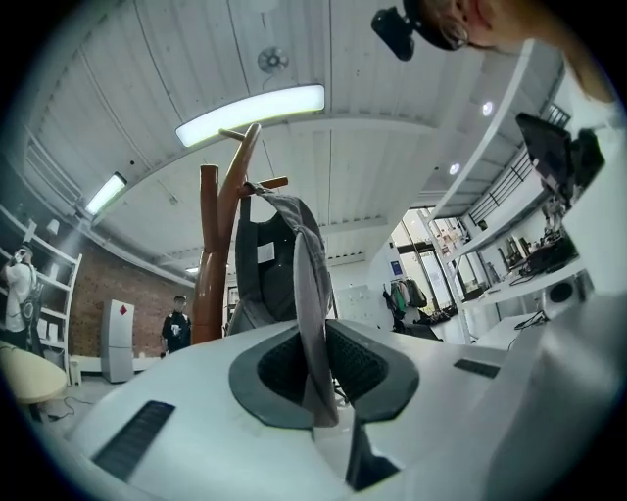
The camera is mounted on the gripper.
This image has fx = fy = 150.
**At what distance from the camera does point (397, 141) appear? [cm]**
135.9 cm

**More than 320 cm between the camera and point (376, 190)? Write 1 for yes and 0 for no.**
0

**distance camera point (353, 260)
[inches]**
163.0 in

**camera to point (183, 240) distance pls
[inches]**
93.0 in

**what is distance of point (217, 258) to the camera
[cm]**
14.0 cm

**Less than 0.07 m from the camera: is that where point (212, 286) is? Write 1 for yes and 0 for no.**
0

